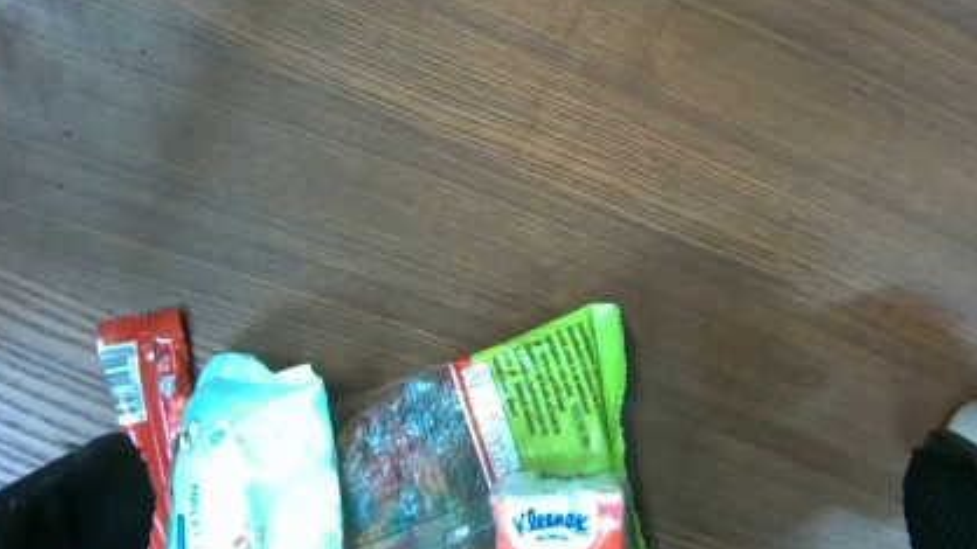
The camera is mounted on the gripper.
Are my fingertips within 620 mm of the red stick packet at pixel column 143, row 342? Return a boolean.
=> True
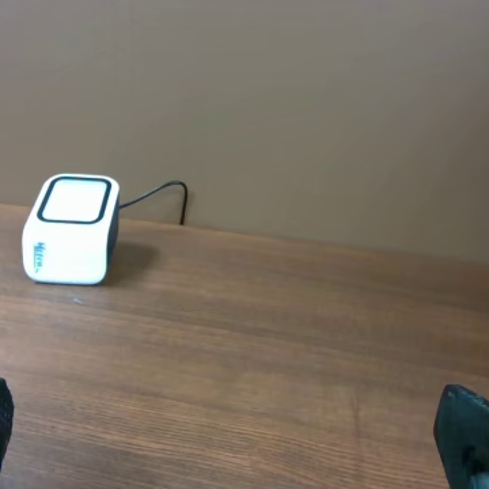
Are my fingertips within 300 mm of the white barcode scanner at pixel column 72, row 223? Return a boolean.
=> False
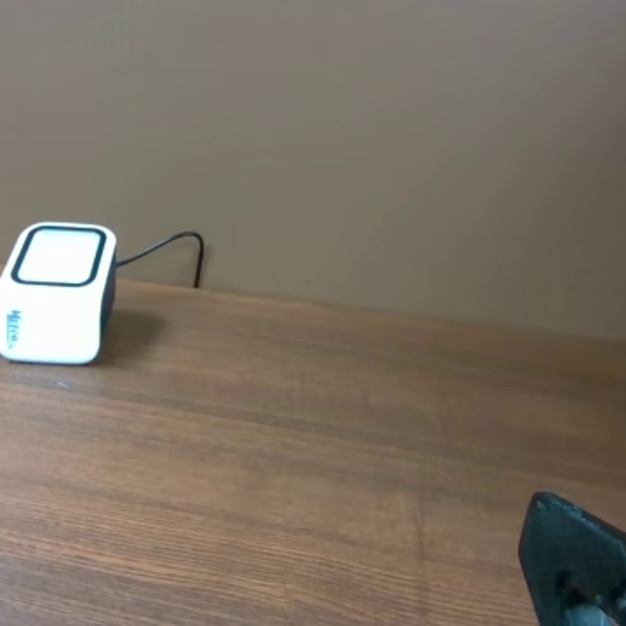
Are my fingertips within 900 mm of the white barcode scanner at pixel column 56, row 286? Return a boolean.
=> True
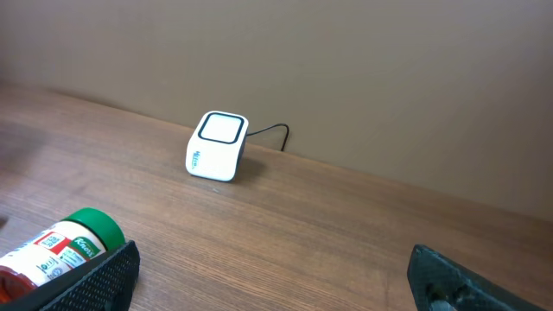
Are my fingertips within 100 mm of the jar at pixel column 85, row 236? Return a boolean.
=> False
